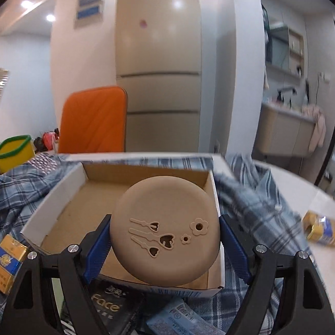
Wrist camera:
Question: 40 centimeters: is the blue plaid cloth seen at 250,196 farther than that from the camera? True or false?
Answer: false

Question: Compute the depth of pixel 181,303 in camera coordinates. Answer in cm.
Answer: Estimated at 10.4 centimeters.

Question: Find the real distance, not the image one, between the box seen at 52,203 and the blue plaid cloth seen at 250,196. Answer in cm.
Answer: Roughly 30.7 centimeters in a straight line.

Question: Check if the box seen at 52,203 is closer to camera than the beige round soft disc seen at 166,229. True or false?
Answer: false

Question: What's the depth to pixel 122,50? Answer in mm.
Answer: It's 729 millimeters away.

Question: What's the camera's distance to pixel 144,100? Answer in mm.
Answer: Estimated at 906 millimeters.

